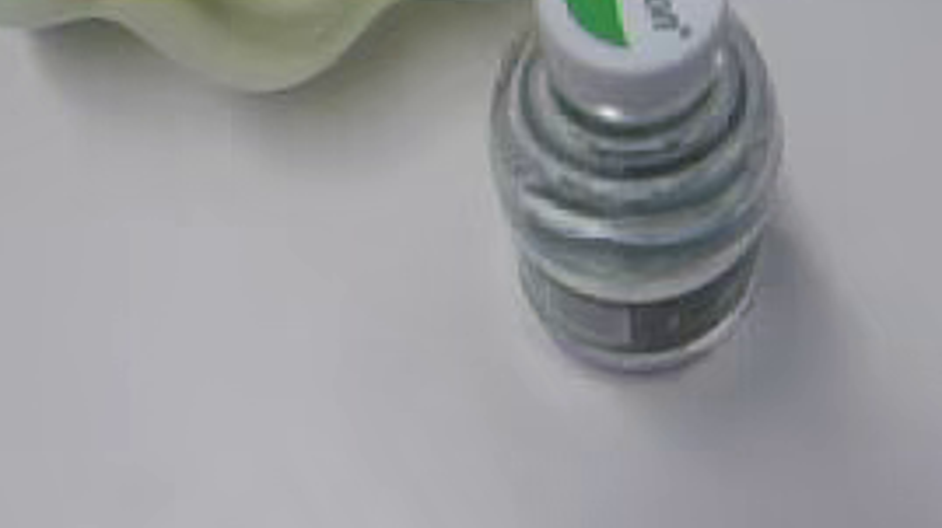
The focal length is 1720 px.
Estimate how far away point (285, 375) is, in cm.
44.4
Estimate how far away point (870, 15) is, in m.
0.45
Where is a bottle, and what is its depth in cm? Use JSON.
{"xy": [639, 141], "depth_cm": 30.7}
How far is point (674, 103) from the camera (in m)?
0.29
